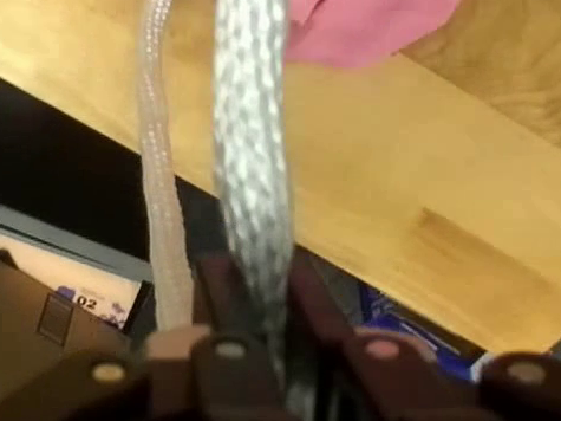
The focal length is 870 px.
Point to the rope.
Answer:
(252, 2)

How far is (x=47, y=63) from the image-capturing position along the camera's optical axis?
549 mm

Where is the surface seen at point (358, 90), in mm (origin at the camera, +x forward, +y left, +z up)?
(566, -47, 76)

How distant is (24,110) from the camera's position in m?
1.195

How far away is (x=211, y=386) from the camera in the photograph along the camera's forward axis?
0.387 ft

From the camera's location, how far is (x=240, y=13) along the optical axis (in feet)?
0.516

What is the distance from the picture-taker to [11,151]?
1104 mm

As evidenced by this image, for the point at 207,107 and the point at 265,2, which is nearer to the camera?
the point at 265,2

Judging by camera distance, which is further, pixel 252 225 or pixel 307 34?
pixel 307 34

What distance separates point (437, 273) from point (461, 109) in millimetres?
124

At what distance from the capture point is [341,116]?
0.574 meters

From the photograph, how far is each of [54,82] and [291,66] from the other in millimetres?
153

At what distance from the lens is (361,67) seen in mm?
546

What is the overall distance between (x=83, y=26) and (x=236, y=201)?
16.21 inches

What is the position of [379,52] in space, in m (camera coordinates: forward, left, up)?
(0.540, -0.057, 0.095)

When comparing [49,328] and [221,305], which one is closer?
[221,305]

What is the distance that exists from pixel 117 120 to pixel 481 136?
0.232m

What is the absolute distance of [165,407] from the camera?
4.76 inches
